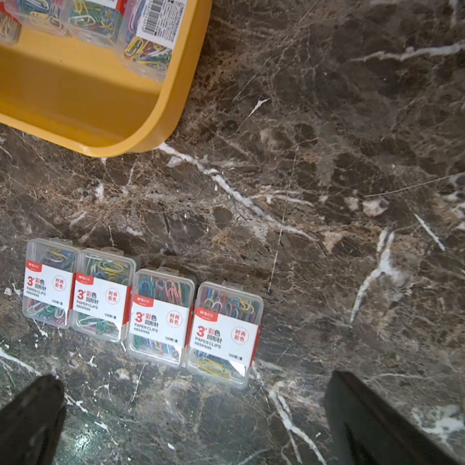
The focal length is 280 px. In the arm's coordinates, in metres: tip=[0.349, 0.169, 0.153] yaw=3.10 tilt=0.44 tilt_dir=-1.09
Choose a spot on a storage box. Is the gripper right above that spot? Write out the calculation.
Storage box: at (39, 90)
Where the gripper would land: (234, 282)
Error right in the picture ≈ -0.180 m
Error up in the picture ≈ 0.154 m
Picture right, in the arm's axes = (cos(yaw), sin(yaw)) = (cos(3.10), sin(3.10)) = (-0.999, 0.042)
Picture up, in the arm's axes = (-sin(yaw), cos(yaw)) = (-0.042, -0.999)
Move = error right × picture right + error up × picture up = -0.180 × (-0.999, 0.042) + 0.154 × (-0.042, -0.999) = (0.173, -0.161) m
New position = tip + move = (0.349, 0.169) + (0.173, -0.161) = (0.522, 0.008) m
Distance to move = √(0.173² + (-0.161)²) = 0.236 m
Lined up (within 0.02 m)? 0.236 ≥ 0.02, so no
